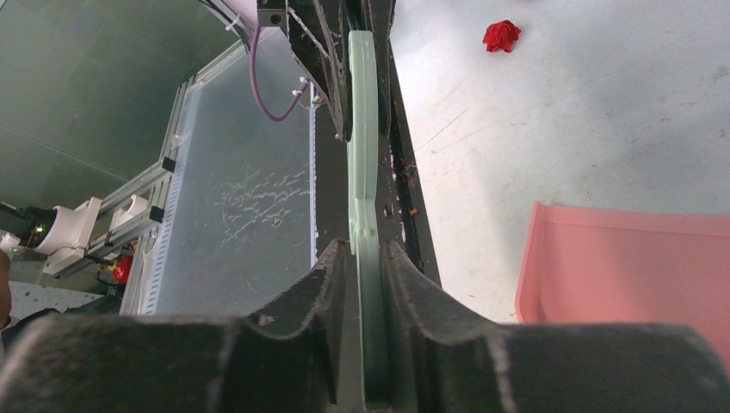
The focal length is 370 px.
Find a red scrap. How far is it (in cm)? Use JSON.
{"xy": [503, 32], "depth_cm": 40.9}
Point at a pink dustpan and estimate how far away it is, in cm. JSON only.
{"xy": [629, 267], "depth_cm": 27.3}
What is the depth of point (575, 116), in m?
0.34
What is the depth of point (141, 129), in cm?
147.2
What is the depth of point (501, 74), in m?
0.41
